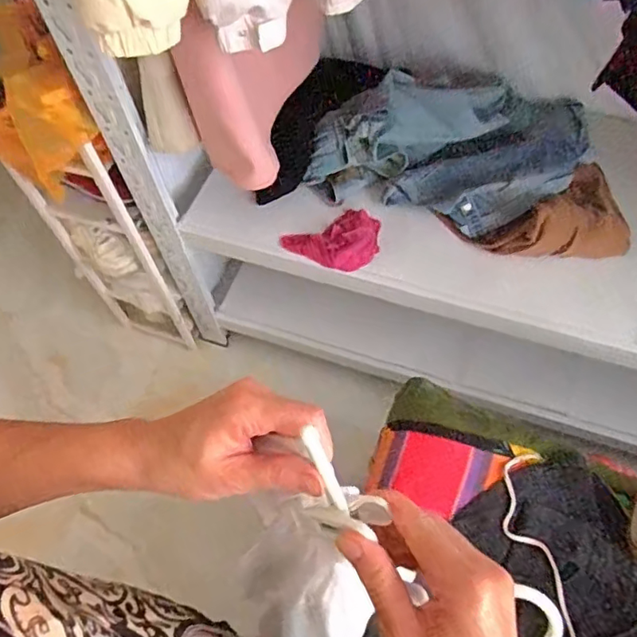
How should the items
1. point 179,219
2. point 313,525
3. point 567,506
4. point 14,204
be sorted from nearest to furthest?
point 313,525, point 567,506, point 179,219, point 14,204

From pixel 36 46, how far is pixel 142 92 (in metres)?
0.268

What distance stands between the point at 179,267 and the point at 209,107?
0.436 meters

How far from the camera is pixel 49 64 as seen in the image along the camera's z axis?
1035 mm

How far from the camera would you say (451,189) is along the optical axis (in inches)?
44.98

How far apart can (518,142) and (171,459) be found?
1077 millimetres

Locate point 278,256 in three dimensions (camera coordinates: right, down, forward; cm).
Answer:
(-8.1, -12.4, 111.0)

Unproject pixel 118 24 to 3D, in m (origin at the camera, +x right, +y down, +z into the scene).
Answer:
(-0.203, -0.298, 0.560)

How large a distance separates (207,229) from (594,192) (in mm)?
790

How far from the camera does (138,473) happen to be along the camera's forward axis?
353 mm

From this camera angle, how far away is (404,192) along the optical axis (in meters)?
1.132

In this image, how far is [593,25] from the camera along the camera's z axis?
1.206 metres

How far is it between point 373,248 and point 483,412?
0.373 metres

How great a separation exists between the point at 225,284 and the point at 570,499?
1.031 metres

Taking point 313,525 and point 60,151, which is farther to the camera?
point 60,151

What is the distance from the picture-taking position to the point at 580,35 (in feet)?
4.038

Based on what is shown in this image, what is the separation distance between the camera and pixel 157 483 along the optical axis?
35.1cm

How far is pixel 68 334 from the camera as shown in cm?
167.1

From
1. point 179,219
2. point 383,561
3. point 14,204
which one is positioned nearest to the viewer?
point 383,561

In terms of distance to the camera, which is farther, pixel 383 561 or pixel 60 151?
pixel 60 151

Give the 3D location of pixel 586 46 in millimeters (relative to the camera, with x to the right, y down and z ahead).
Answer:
(601, -610, 1240)

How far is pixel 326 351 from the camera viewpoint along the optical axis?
149.4cm

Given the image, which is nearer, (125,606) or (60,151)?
(125,606)
